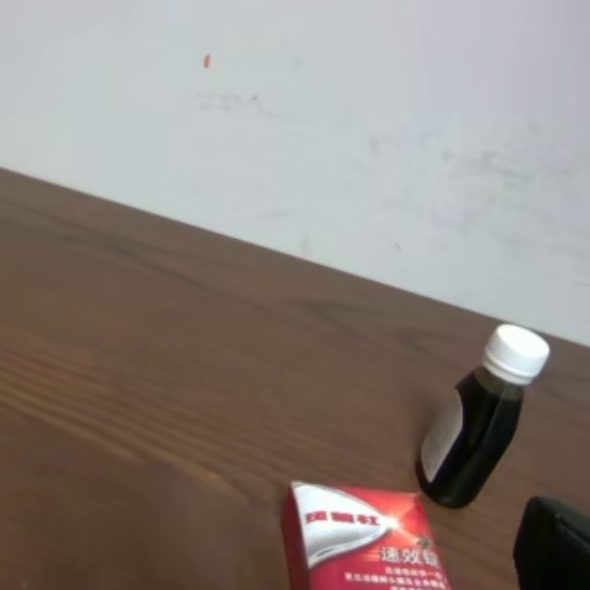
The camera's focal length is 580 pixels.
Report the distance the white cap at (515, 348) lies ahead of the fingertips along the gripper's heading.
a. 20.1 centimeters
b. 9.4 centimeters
a. 20.1 centimeters

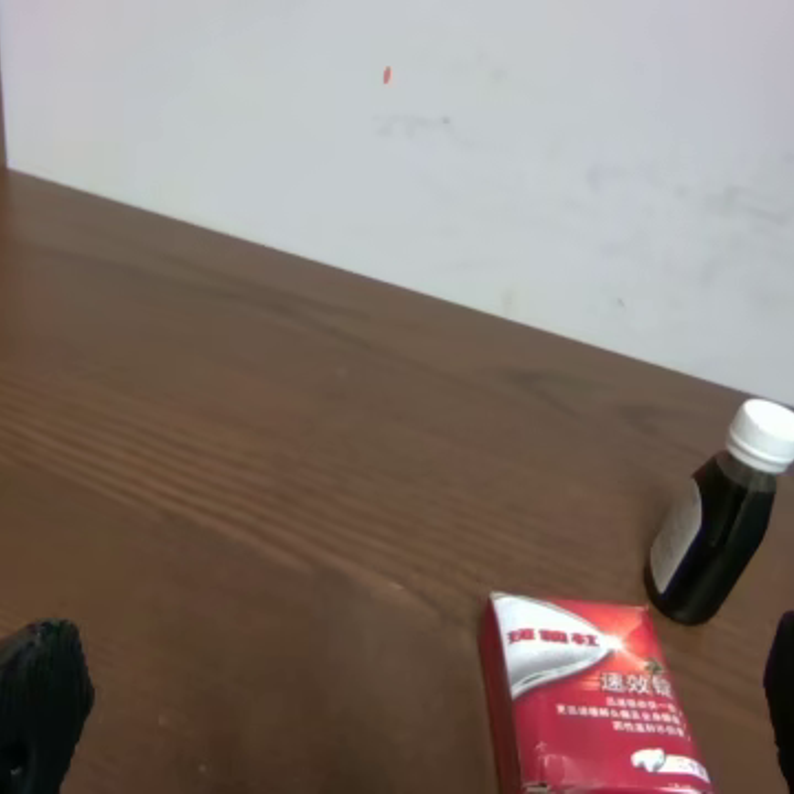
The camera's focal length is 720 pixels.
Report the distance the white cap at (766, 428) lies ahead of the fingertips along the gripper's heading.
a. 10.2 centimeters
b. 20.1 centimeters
b. 20.1 centimeters

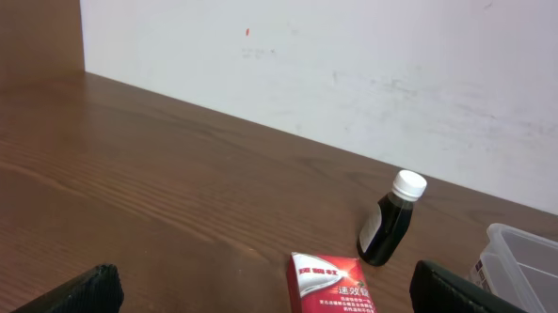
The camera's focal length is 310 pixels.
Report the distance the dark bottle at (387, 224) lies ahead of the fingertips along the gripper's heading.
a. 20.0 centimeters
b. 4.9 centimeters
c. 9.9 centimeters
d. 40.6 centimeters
a. 20.0 centimeters

